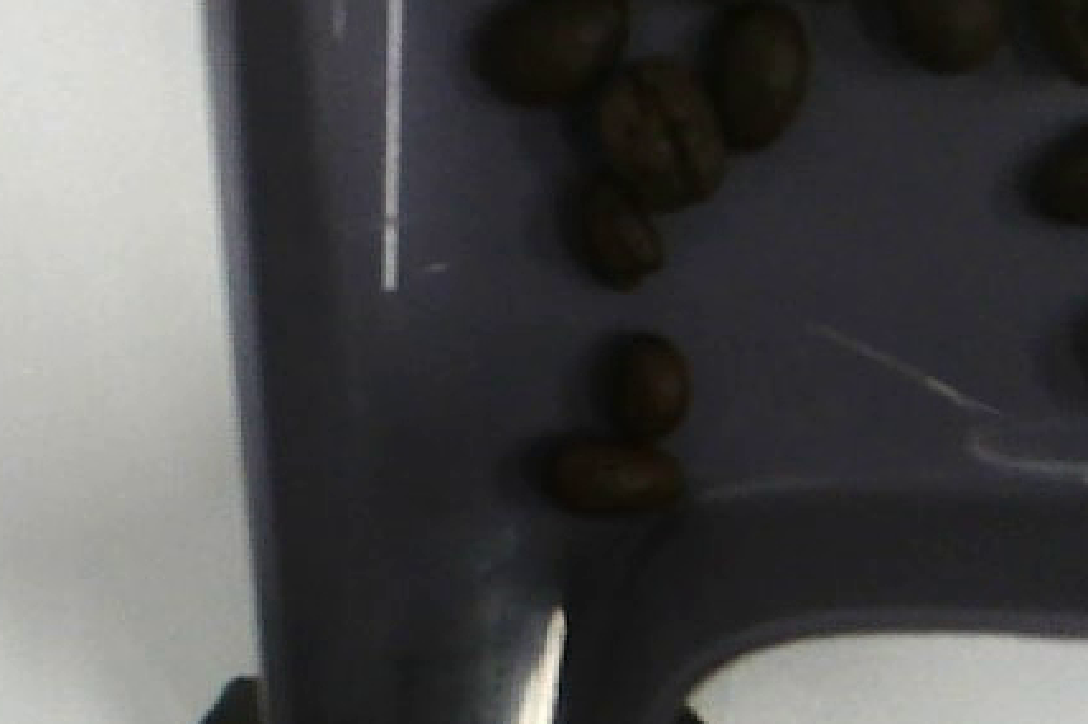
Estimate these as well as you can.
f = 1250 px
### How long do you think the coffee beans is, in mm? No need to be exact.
Around 12mm long.

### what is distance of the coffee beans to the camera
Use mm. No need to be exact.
About 106mm.

